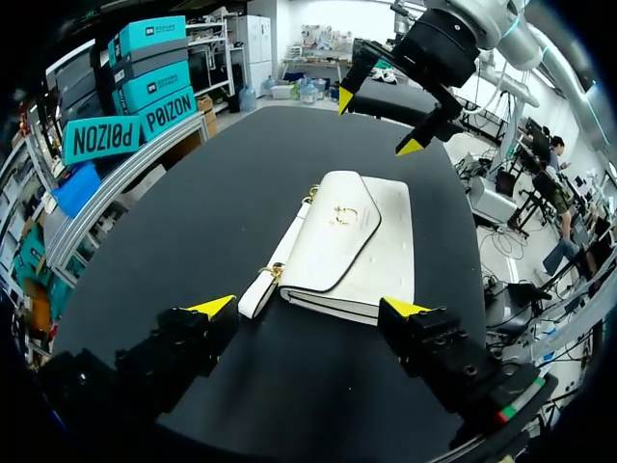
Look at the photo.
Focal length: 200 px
Of the two, the black tabletop @ <192, 202> and the bag @ <352, 241>, the one nearest the camera is the bag.
Weighing the surface at <451, 277> against the surface at <197, 227> for camera distance, the nearer is the surface at <451, 277>.
The range from the camera to the surface at <149, 132> is 0.60 meters.
